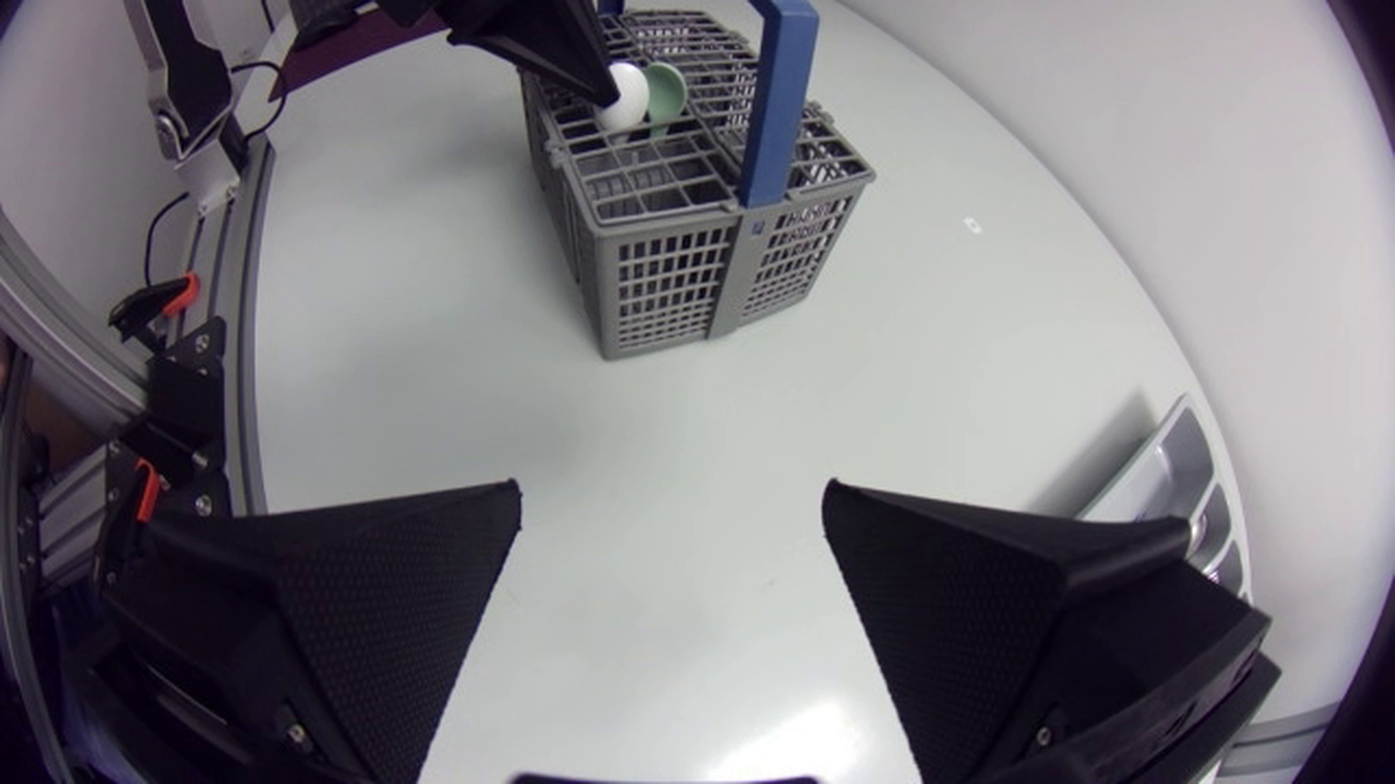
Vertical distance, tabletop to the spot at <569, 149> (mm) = 116
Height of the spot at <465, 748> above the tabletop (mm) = 0
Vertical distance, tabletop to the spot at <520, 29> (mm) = 175
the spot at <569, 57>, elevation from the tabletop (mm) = 160
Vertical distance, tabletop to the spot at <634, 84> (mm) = 143
